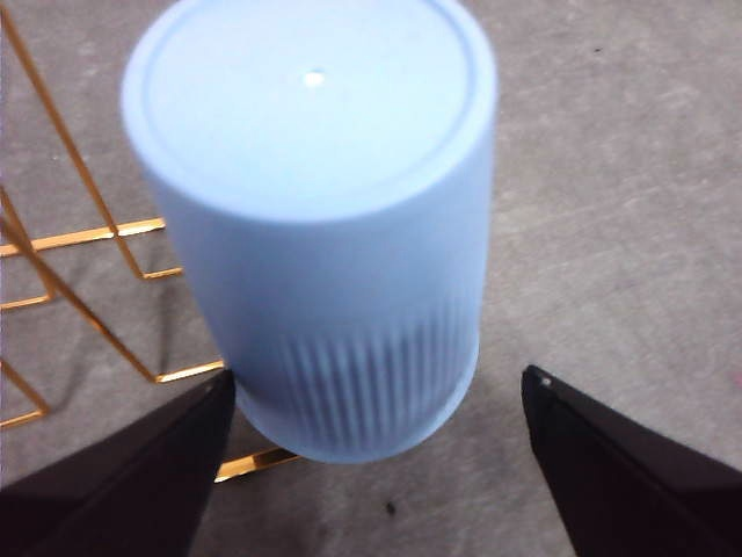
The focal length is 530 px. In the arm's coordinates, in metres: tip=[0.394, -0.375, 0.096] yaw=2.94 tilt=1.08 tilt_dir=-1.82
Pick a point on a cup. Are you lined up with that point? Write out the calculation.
Cup: at (312, 199)
Where the gripper would land if it went straight down: (379, 385)
Error right in the image ≈ -0.016 m
Error up in the image ≈ -0.010 m, after correcting for the viewing angle (in raw pixels, the point is above the landing spot)
Image right, in the arm's axes = (cos(yaw), sin(yaw)) = (cos(2.94), sin(2.94)) = (-0.980, 0.200)
Image up, in the arm's axes = (-sin(yaw), cos(yaw)) = (-0.200, -0.980)
Move = error right × image right + error up × image up = -0.016 × (-0.980, 0.200) + (-0.010) × (-0.200, -0.980) = (0.018, 0.007) m
Goal = tip + move = (0.394, -0.375) + (0.018, 0.007) = (0.412, -0.368) m
Distance to move = √(0.018² + 0.007²) = 0.019 m
Lined up (within 0.02 m)? 0.019 < 0.02, so yes
